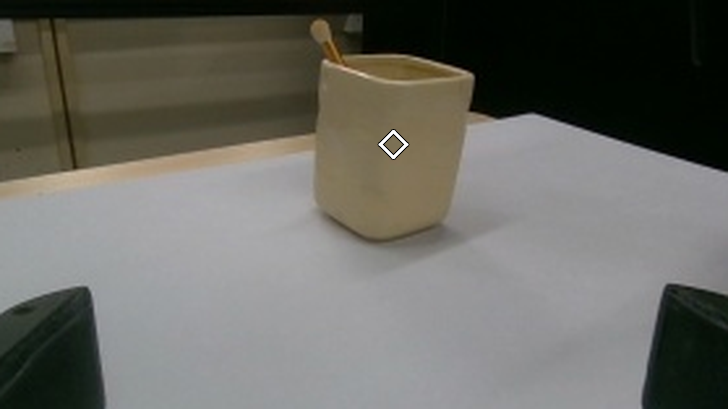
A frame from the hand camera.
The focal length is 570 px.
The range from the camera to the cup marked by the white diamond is 35 cm.
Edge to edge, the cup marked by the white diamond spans 10 cm.
